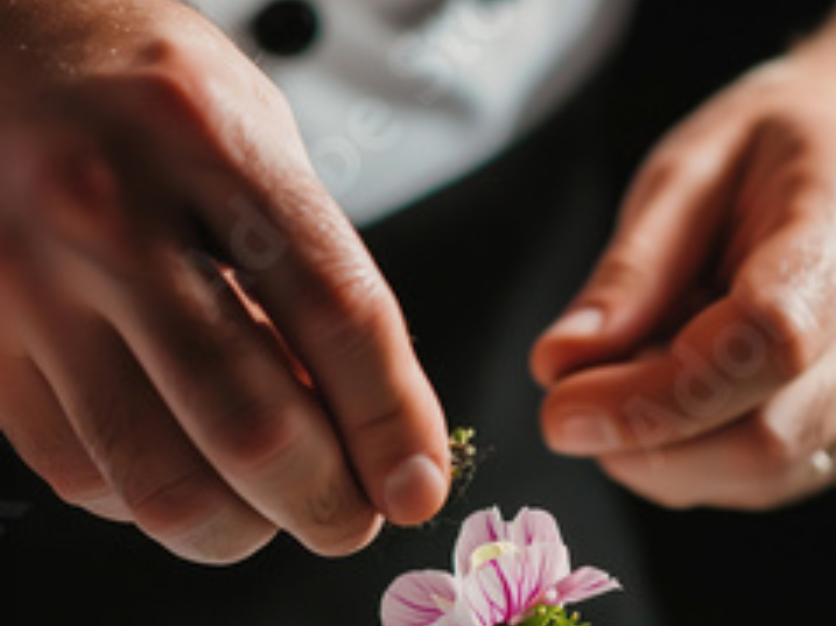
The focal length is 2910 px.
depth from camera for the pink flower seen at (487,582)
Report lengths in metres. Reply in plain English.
The z-distance from the camera to the pink flower seen at (487,582) is 0.604 m.
